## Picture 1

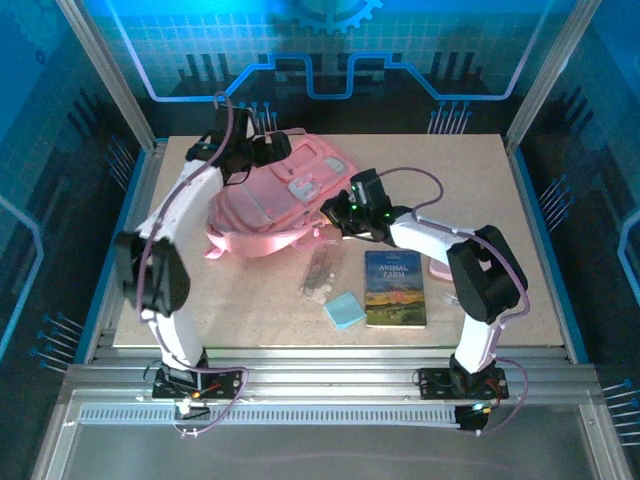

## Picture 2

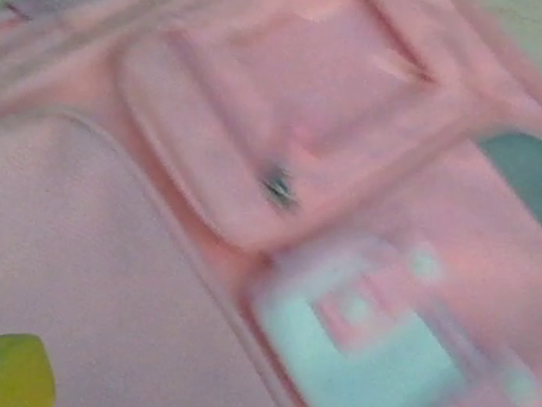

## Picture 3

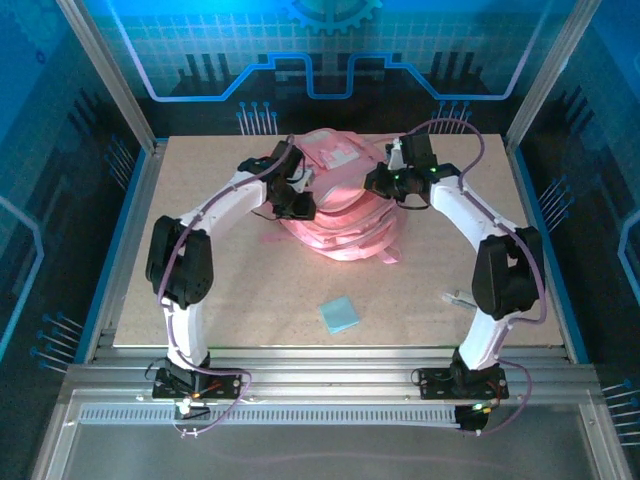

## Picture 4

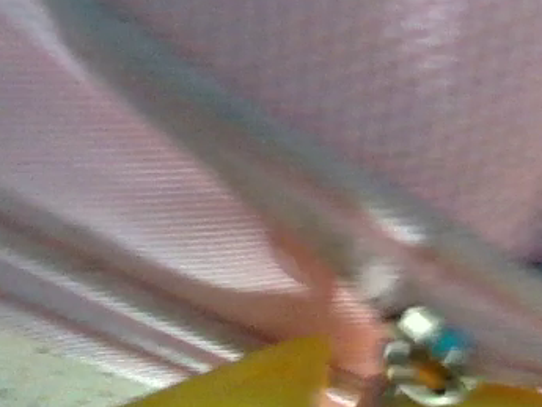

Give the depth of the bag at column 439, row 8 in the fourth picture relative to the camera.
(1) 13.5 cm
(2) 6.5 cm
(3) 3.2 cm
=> 2
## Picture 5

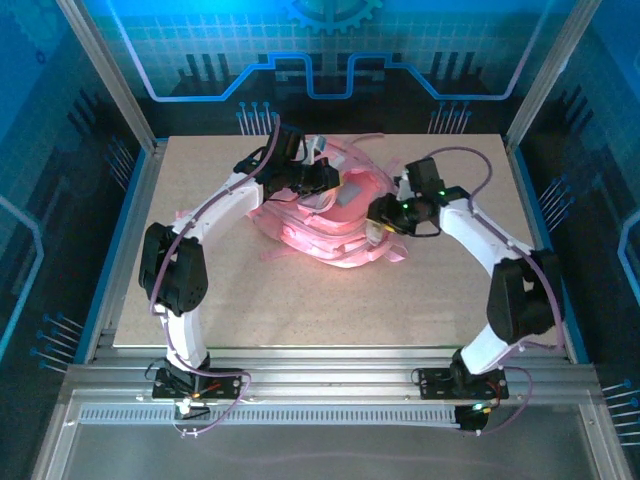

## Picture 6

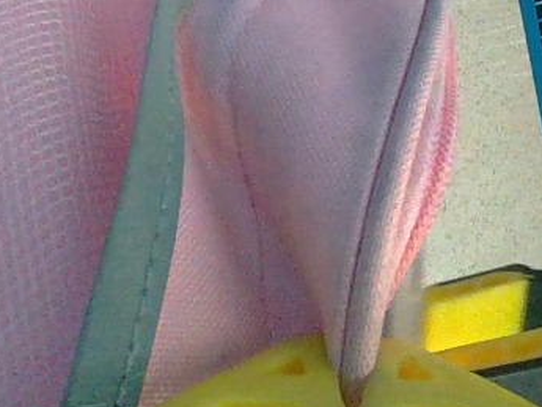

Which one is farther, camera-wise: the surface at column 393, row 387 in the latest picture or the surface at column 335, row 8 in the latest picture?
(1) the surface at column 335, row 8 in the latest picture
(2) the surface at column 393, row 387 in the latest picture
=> 1
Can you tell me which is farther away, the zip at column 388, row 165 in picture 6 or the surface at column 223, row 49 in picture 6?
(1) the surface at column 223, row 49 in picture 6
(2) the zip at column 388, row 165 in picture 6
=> 1
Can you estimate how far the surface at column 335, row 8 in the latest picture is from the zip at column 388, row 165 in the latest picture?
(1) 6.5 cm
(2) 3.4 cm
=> 2
